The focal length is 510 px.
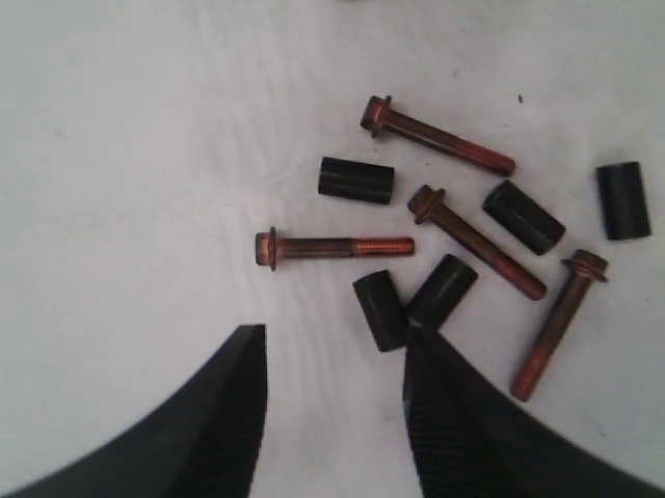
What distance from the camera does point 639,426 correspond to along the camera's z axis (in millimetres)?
248

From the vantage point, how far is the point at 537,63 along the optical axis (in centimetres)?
26.6

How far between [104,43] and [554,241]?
0.235 m

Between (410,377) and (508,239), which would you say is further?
(508,239)

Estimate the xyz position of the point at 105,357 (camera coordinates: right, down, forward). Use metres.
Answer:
(-0.107, 0.062, 0.244)

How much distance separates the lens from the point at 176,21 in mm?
256

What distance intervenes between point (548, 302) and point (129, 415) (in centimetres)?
20.8

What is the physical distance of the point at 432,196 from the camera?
0.235 m

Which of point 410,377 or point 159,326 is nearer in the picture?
point 410,377

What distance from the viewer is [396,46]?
26.2cm

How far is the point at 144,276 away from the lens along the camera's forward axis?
24.7 centimetres

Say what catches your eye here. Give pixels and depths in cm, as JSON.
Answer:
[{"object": "lone sleeve", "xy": [623, 200], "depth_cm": 24.0}]

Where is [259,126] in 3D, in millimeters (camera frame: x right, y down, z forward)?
(-37, -50, 254)

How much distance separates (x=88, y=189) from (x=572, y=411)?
25.5cm

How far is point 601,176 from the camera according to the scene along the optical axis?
248mm

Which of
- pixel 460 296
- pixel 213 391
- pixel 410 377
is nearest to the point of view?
pixel 213 391

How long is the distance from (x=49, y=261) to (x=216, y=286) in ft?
0.260

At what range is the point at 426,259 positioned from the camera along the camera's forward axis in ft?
0.831
